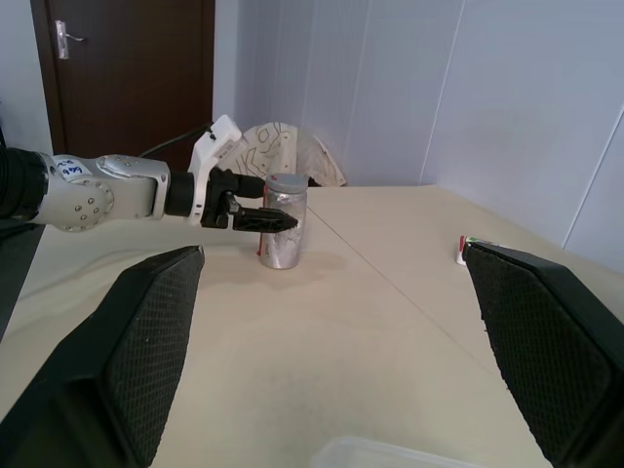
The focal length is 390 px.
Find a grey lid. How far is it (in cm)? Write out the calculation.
Position in the image: (278, 182)
Opposite edges: (266, 182), (306, 184)
Size in pixels = sqrt((306 - 266)**2 + (184 - 182)**2) = 40 px
Real size ~ 4.5 cm
Distance = focal length * real size / size in pixels = 390 * 4.5 / 40 = 43.9 cm
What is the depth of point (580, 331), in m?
0.062
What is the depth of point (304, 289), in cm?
44.0
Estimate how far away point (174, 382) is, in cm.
7.9
